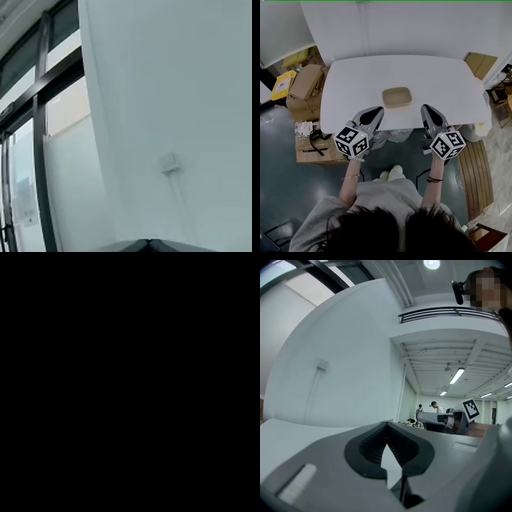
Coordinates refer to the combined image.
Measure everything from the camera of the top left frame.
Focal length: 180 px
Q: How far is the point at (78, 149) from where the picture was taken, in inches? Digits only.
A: 63.4
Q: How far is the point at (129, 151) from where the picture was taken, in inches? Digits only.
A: 36.9
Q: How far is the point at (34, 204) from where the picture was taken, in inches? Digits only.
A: 65.5
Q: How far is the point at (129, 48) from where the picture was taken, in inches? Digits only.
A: 46.8
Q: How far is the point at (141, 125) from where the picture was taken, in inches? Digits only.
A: 37.5
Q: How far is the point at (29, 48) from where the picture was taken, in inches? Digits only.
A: 130.0
